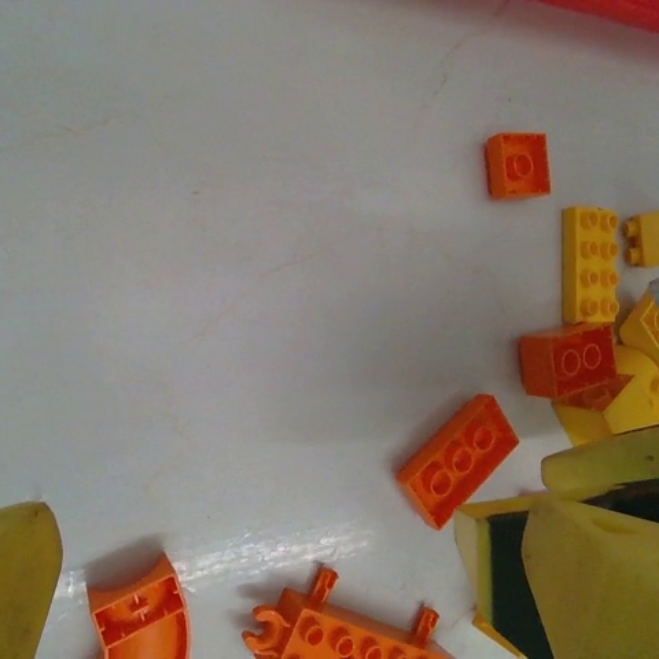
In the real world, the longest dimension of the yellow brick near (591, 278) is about 61 mm.
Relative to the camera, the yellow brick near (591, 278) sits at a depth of 295 mm.
